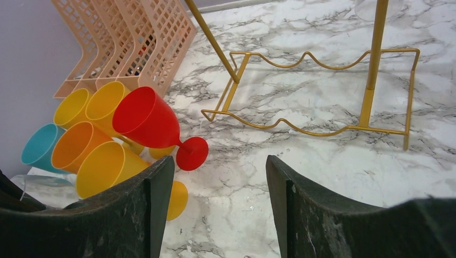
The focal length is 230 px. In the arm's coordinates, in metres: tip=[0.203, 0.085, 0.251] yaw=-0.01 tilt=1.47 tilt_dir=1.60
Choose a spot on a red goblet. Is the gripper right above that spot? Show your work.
Red goblet: at (157, 135)
Where the gripper would land: (290, 230)
Error right in the image ≈ -0.158 m
Error up in the image ≈ 0.124 m
Image right, in the arm's axes = (cos(yaw), sin(yaw)) = (cos(-0.01), sin(-0.01)) = (1.000, -0.010)
Image up, in the arm's axes = (-sin(yaw), cos(yaw)) = (0.010, 1.000)
Move = error right × image right + error up × image up = -0.158 × (1.000, -0.010) + 0.124 × (0.010, 1.000) = (-0.157, 0.126) m
Target = tip + move = (0.203, 0.085) + (-0.157, 0.126) = (0.046, 0.211) m
Length of the move = √((-0.157)² + 0.126²) = 0.201 m
Lined up (within 0.02 m)? 0.201 ≥ 0.02, so no
